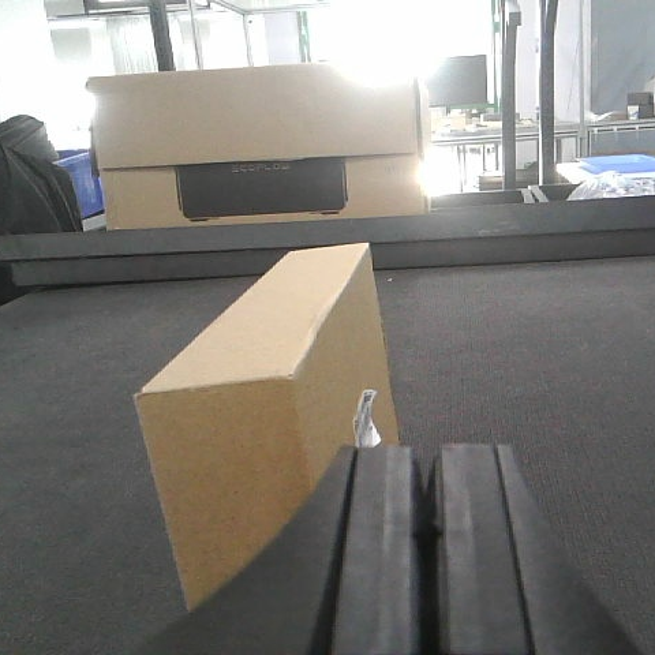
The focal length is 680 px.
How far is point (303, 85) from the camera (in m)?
0.95
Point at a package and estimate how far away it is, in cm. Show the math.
Position in the image: (262, 143)
Opposite edges: (96, 152), (429, 136)
Span in pixels = √((429 - 96)² + (152 - 136)²) = 333 px
Physical span ≈ 48.6 cm
Distance = focal length × physical span / span in pixels = 680 × 48.6 / 333 = 99.2 cm
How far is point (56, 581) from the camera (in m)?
0.37
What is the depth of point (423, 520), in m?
0.09
